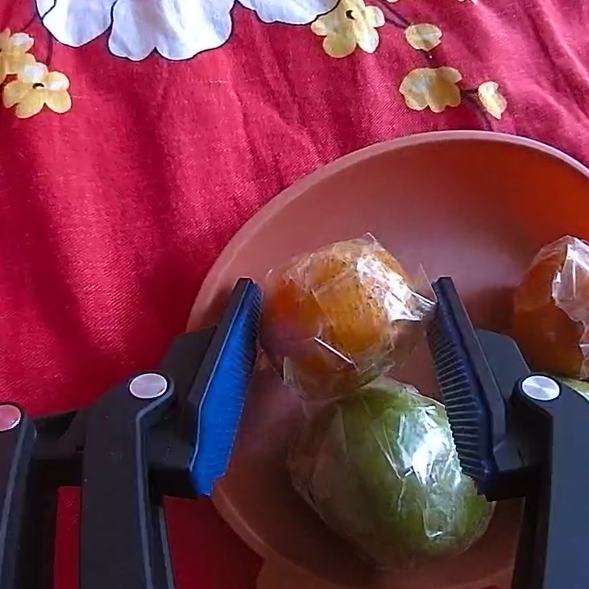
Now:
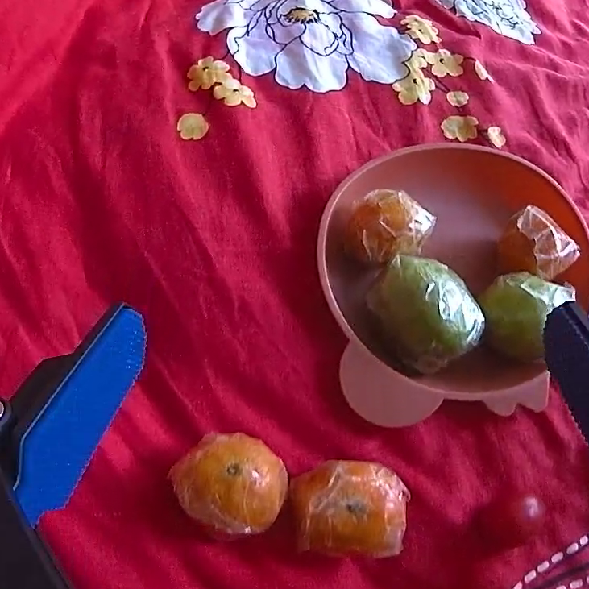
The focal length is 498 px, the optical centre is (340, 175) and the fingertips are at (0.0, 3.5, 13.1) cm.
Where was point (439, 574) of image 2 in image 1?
out of view
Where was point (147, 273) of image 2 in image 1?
out of view
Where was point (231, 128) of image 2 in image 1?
[24, 163]
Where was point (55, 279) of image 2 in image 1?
out of view
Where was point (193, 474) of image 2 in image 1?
out of view
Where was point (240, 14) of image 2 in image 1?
out of view
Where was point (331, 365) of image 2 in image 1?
out of view
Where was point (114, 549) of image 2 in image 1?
out of view
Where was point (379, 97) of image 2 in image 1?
[289, 49]
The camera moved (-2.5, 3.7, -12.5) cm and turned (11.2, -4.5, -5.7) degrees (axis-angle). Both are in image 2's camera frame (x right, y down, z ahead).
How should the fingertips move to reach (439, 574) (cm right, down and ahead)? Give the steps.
Same point in image 1: out of view, so can't triangulate
Depth ≈ 15.3 cm
Right of the camera ≈ 4.1 cm
Down from the camera ≈ 16.4 cm
Offset = (right, down, depth) − fingertips = (4.1, 16.4, 15.3) − (0.0, 3.5, 13.1) = (4.1, 12.9, 2.2) cm
Between the fingers? no
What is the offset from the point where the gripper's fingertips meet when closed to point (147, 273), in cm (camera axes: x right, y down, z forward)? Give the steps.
Same point in image 1: out of view, so can't triangulate
Depth ≈ 20.4 cm
Right of the camera ≈ -8.5 cm
Down from the camera ≈ 4.3 cm
Offset = (right, down, depth) − fingertips = (-8.5, 4.3, 20.4) − (0.0, 3.5, 13.1) = (-8.5, 0.8, 7.3) cm
Between the fingers? no
